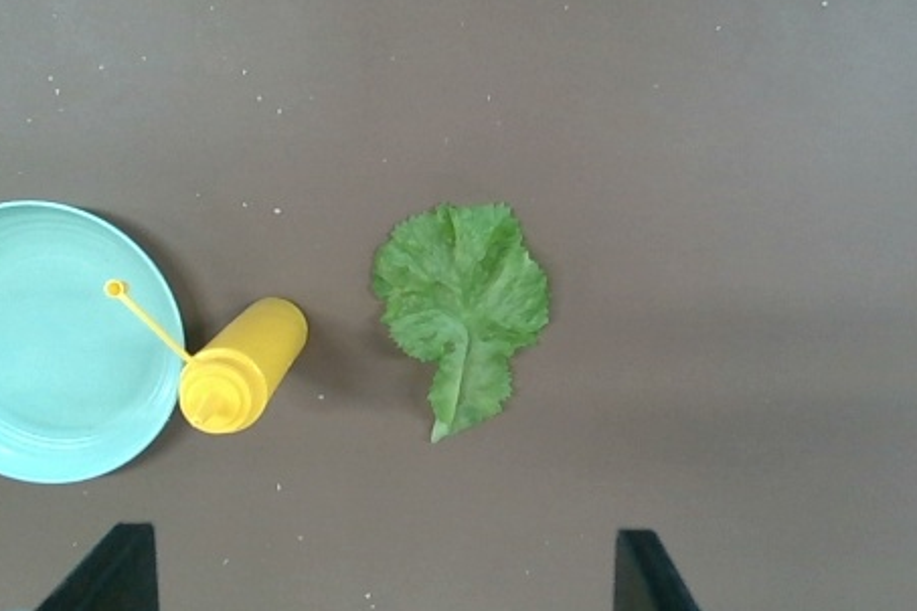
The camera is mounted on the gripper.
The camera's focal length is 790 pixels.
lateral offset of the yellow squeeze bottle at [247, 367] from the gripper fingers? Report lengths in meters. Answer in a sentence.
Relative to the jaws, the side-to-side position of the yellow squeeze bottle at [247, 367] is 0.090 m to the left.
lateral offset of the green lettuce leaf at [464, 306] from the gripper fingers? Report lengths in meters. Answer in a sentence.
Relative to the jaws, the side-to-side position of the green lettuce leaf at [464, 306] is 0.028 m to the right.
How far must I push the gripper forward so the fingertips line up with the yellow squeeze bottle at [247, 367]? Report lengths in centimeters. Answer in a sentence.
Along where the gripper points, the separation between its tips and the yellow squeeze bottle at [247, 367] is 24.9 cm.
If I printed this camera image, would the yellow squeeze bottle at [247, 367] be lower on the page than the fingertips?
No.
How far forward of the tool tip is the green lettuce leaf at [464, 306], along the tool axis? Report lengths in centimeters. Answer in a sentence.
Along where the gripper points, the separation between its tips and the green lettuce leaf at [464, 306] is 37.6 cm.
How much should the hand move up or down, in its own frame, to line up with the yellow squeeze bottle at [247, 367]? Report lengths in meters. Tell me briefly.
Move the gripper 0.024 m down.
